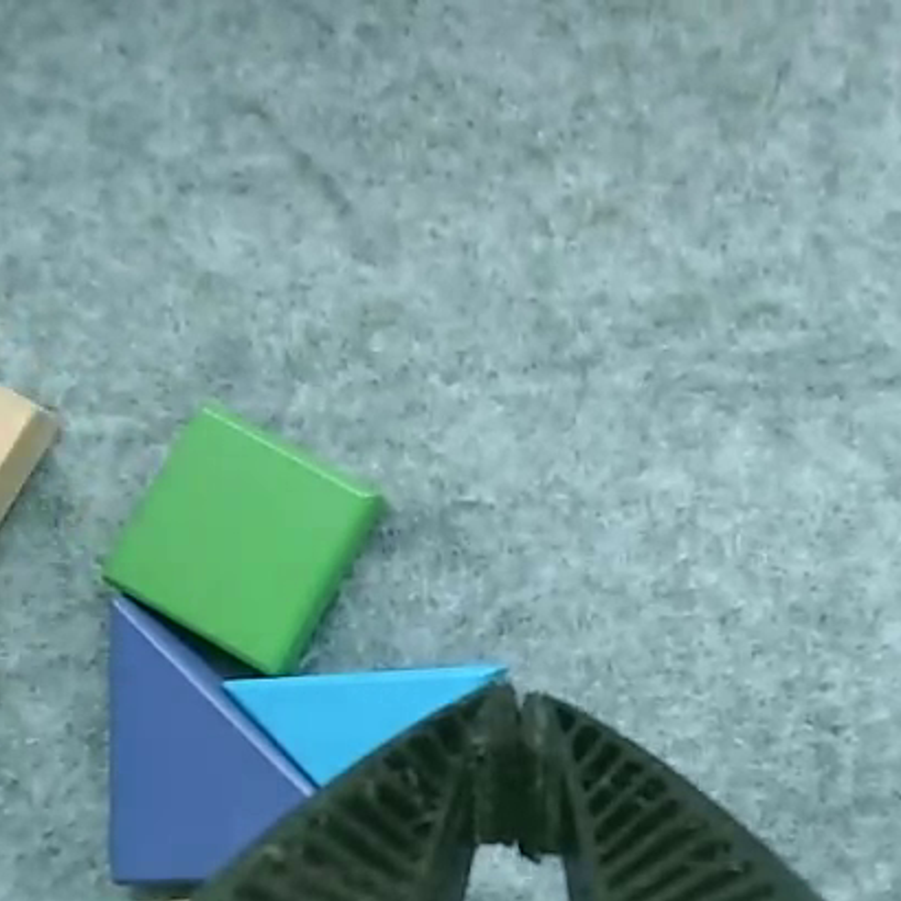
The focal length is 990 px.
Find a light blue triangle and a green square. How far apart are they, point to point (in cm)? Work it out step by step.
Light blue triangle: at (372, 708), depth ≈ 16.0 cm
Green square: at (245, 535), depth ≈ 16.6 cm
Difference across the image ≈ 3.6 cm
Depth difference = 16.6 - 16.0 = 0.6 cm
Distance = √(difference across the image² + depth difference²) = √(3.6² + 0.6²) = 3.6 cm
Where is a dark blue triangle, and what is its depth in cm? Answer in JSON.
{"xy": [174, 759], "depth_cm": 16.1}
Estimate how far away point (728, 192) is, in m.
0.182
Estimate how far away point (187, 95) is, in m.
0.187
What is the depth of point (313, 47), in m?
0.187
